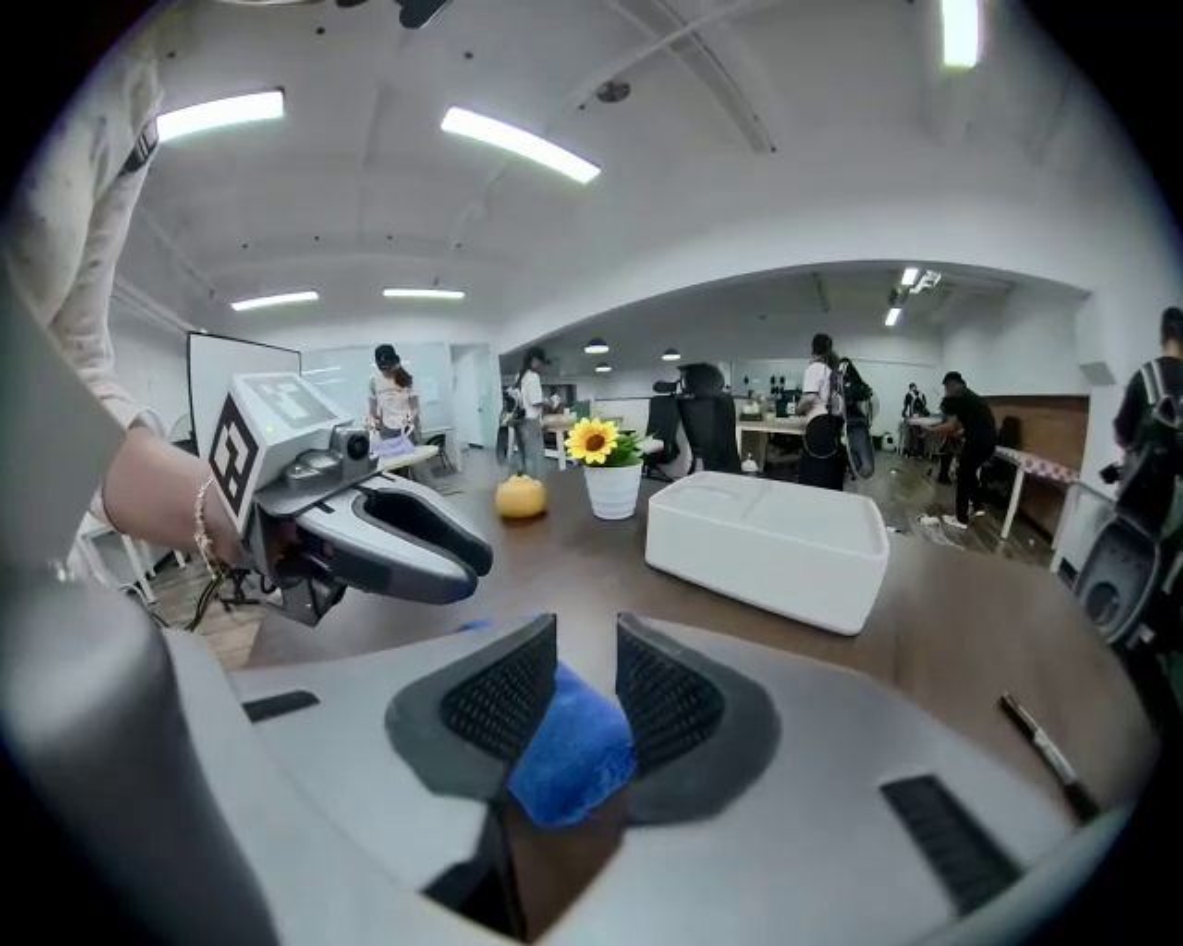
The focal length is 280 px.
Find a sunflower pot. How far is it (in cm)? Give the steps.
Pixel: (614, 488)
Edges: (588, 492), (638, 492)
Size in the image = 638 - 588 = 50 px
Actual size ≈ 8.8 cm
Distance from the camera = focal length · actual size / size in the image = 280 · 8.8 / 50 = 49.3 cm
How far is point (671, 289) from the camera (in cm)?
246.5
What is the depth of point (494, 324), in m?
4.891
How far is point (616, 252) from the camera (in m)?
2.741
